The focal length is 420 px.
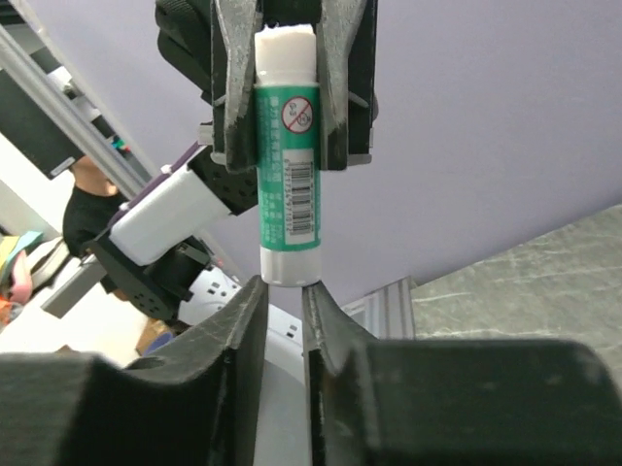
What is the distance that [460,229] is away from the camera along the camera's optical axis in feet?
2.36

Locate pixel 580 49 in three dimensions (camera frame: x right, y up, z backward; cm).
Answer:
(35.6, 24.2, -55.7)

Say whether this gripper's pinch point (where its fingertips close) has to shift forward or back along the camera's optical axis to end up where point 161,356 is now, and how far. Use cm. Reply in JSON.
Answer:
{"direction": "back", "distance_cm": 7.3}

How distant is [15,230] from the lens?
2858 mm

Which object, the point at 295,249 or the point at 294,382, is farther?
the point at 294,382

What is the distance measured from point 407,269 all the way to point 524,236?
20.2 cm

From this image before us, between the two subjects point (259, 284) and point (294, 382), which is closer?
point (259, 284)

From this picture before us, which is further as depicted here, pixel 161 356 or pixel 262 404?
pixel 262 404

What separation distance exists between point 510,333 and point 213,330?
573 millimetres

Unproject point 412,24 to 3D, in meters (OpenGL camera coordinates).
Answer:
(0.135, 0.278, -0.562)

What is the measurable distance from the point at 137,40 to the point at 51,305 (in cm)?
54.9

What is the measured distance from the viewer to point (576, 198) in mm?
666

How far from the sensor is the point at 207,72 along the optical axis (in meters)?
0.28

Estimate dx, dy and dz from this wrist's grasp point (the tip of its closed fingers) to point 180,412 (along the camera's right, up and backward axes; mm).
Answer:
(-7, -3, 100)

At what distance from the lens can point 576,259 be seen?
1.976 ft

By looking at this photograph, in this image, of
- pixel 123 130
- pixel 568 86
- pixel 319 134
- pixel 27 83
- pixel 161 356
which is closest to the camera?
pixel 161 356

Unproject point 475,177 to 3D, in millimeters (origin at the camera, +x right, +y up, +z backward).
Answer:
(259, 88, -667)

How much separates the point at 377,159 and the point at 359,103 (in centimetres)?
50.6

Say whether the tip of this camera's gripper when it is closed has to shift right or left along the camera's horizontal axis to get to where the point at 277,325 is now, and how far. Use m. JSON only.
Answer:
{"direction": "left", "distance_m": 0.030}

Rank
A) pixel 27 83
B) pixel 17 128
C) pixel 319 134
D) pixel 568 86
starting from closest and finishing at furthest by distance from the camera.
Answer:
pixel 319 134, pixel 568 86, pixel 27 83, pixel 17 128

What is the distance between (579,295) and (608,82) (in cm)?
29.3

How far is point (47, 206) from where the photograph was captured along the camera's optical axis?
285.5 centimetres

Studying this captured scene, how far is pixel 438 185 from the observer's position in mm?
682

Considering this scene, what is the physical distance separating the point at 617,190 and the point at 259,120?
2.361ft

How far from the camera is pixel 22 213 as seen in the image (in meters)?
2.78

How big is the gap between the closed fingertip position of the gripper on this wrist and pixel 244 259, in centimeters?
67.5

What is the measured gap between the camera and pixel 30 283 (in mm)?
2519
